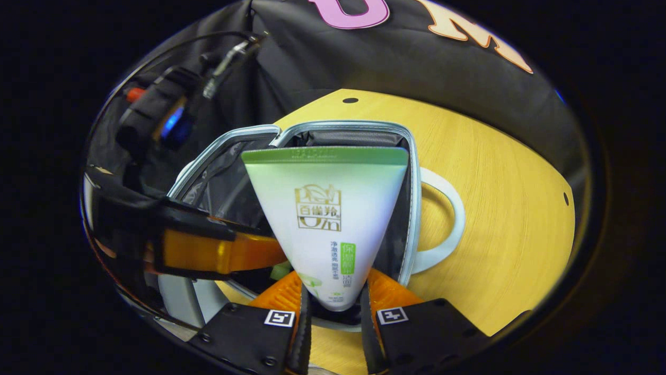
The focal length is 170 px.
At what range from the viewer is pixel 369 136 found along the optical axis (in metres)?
0.29

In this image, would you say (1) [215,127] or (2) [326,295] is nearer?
(2) [326,295]

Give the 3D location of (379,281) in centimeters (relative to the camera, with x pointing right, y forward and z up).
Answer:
(3.6, 10.9, -8.1)

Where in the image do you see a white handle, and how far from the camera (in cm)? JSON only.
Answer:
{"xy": [446, 220], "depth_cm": 22.9}

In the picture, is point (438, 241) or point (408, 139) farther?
point (408, 139)

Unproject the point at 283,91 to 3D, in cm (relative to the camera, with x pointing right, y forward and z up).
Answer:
(-27.9, 80.3, 62.6)

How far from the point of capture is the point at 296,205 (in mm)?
61

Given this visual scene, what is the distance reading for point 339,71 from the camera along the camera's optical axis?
1.805ft

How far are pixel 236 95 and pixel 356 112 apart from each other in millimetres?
708

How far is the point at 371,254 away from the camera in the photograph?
7.5 cm

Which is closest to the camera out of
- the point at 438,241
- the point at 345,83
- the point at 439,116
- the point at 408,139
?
the point at 438,241

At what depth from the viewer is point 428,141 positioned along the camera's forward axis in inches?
14.15

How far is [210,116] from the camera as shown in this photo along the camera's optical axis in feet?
2.34

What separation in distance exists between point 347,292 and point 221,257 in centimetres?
8.5

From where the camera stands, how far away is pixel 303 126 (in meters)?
0.32

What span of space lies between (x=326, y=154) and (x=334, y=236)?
0.119 feet

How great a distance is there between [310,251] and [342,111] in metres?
0.55

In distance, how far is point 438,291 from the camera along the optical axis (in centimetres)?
16.1
